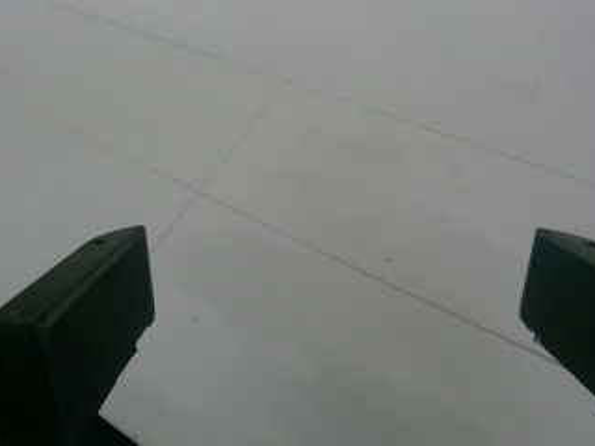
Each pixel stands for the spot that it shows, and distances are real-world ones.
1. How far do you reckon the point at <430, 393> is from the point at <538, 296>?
About 3.4 inches.
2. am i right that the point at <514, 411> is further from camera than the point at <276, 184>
no
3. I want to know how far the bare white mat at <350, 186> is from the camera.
Roughly 8.3 inches from the viewpoint.
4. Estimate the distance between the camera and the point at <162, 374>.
Depth: 7.0 inches.
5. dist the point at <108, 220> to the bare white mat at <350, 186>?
Around 5.1 inches, point to point.
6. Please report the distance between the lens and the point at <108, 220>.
I'd say 8.6 inches.
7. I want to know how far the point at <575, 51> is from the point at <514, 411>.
Looks like 8.3 inches.
